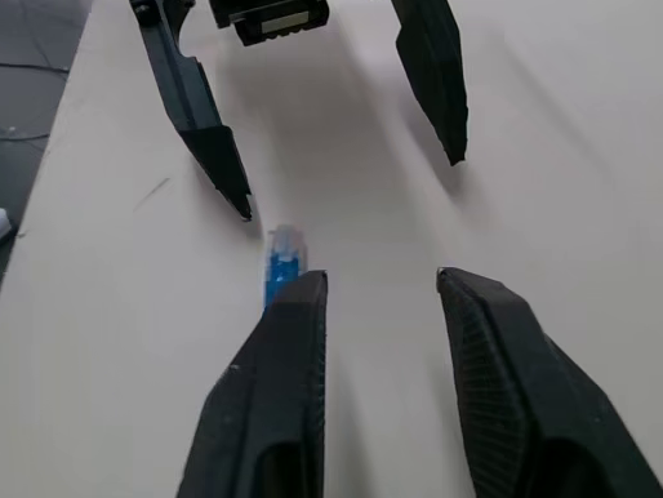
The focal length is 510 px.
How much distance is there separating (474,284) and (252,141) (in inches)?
5.35

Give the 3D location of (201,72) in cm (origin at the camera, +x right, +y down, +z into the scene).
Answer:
(-4.0, -5.4, 15.6)

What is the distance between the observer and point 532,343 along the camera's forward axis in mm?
69

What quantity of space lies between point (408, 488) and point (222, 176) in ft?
0.334

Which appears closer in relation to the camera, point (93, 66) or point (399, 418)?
point (399, 418)

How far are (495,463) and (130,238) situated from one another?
0.141 metres

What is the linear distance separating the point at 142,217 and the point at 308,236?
59mm

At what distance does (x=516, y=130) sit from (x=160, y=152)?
0.144m

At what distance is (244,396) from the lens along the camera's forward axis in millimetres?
65

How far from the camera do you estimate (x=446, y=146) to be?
17.6 centimetres

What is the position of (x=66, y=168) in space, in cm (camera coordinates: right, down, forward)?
(-10.1, -3.1, 19.2)

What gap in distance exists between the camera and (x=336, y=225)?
17.7cm

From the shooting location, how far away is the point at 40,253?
0.557 feet

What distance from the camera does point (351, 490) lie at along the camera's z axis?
12.5cm

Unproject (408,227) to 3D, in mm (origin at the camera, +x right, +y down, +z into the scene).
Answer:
(27, -7, 177)

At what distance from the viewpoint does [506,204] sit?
18.6 centimetres

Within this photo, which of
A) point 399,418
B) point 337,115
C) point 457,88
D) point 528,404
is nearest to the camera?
point 528,404

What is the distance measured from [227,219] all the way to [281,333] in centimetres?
10.9

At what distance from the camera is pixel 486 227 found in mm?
179

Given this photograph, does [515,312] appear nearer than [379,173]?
Yes

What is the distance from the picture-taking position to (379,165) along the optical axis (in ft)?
0.638

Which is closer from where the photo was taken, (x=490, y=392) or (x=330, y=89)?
(x=490, y=392)

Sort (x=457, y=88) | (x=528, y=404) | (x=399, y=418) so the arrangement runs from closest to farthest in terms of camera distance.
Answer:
(x=528, y=404) → (x=399, y=418) → (x=457, y=88)
